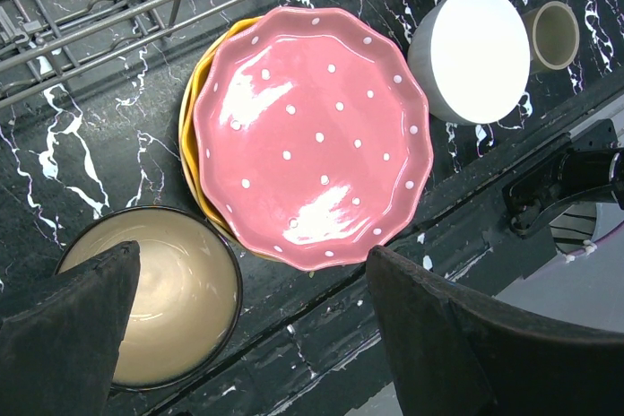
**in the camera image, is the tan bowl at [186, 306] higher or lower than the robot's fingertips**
lower

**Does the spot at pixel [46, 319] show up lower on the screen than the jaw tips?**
yep

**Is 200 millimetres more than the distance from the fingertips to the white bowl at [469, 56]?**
nope

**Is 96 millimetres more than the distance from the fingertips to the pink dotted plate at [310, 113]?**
nope

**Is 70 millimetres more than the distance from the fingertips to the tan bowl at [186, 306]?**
nope

